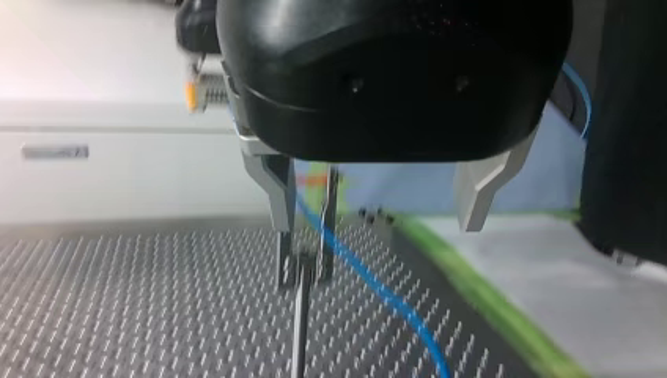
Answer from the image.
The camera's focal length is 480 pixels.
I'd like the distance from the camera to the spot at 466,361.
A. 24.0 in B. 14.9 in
B
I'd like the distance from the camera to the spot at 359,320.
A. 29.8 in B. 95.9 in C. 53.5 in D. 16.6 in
D
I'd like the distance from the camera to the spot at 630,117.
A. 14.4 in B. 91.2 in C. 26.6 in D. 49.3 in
C
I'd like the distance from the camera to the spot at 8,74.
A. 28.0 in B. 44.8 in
B
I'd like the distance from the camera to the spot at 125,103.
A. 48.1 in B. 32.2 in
A
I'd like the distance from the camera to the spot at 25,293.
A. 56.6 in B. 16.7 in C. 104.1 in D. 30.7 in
B
